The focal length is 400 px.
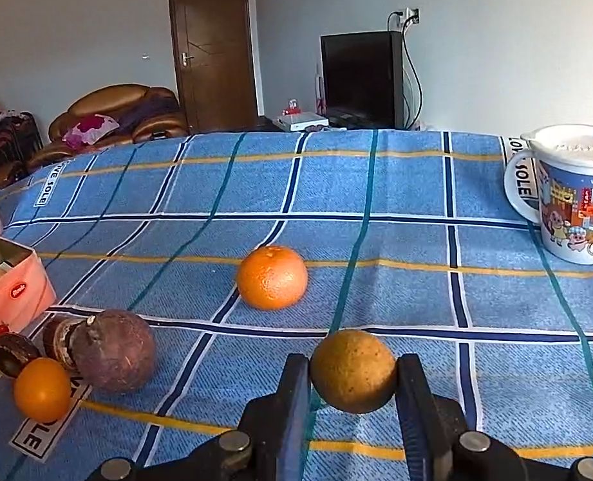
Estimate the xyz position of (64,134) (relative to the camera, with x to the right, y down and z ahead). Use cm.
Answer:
(-227.5, -103.8, 327.3)

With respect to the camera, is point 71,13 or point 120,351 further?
point 71,13

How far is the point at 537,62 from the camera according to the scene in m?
0.959

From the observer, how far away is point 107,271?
12.99 inches

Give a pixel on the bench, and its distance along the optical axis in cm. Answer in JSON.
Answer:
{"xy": [538, 400], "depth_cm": 16.1}

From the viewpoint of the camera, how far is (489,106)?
1.223 metres

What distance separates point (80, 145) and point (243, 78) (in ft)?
6.804

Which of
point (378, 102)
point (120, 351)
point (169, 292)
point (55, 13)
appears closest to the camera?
point (120, 351)

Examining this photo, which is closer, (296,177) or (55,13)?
(296,177)

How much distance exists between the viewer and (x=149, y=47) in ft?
12.251

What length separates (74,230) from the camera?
0.426 m

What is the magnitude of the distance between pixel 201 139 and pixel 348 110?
1612 millimetres

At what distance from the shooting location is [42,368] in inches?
7.30

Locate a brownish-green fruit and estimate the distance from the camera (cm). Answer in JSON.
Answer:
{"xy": [353, 371], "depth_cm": 10.8}

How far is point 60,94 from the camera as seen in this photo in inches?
139.45

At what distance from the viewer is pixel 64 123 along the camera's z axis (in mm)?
3357

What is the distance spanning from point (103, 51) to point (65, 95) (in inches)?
24.15

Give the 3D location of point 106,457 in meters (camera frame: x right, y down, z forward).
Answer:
(-0.102, 0.108, 0.164)

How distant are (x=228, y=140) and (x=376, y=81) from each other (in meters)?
1.345
